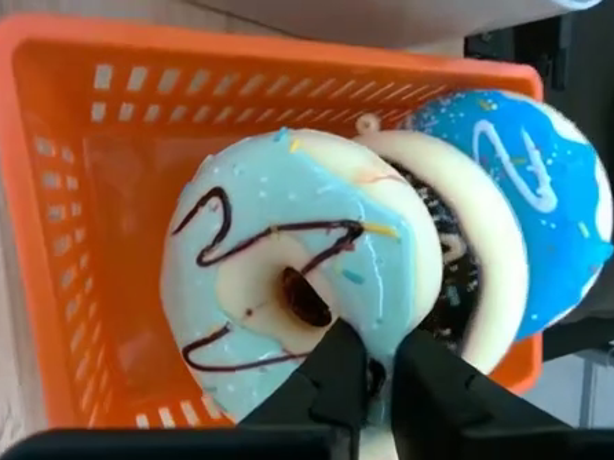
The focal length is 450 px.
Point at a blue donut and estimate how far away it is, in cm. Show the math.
Location: (505, 128)
Opposite edges: (475, 91), (583, 295)
Apparent span = sqrt((583 - 475)^2 + (295 - 91)^2) = 231 px
Actual span ≈ 6.6 cm
Distance = focal length * actual span / apparent span = 450 * 6.6 / 231 = 12.9 cm
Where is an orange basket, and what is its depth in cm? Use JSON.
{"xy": [123, 98], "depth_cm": 11.3}
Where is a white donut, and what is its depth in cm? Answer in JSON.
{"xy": [298, 208], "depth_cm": 9.4}
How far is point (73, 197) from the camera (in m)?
0.114
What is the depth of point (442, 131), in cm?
12.9
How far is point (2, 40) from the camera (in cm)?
7.7
